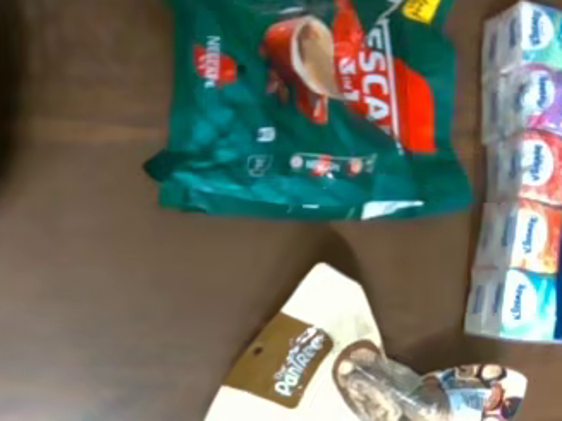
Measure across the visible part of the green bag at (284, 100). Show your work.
Real size ≈ 21.0 cm
Opposite edges: (174, 100), (452, 100)
Size in the image = 452 - 174 = 278 px
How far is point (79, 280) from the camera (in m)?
0.402
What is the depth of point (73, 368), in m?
0.399
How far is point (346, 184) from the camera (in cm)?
37.4
